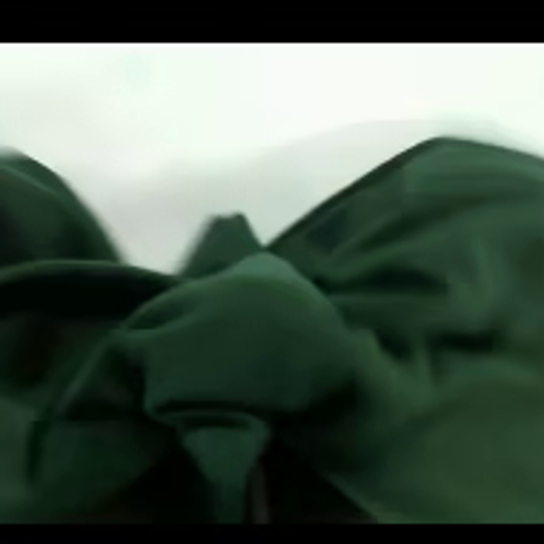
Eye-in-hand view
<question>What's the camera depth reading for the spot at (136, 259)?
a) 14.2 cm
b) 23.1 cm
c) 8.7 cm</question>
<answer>b</answer>
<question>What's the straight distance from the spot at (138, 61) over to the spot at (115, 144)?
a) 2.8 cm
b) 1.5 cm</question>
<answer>a</answer>
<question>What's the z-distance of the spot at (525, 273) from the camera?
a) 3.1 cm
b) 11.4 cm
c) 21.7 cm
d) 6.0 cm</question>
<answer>c</answer>
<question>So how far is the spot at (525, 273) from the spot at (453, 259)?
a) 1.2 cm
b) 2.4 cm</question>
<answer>b</answer>
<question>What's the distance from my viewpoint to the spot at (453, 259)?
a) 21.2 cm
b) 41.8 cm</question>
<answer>a</answer>
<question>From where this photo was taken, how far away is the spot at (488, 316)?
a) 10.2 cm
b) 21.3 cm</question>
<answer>b</answer>
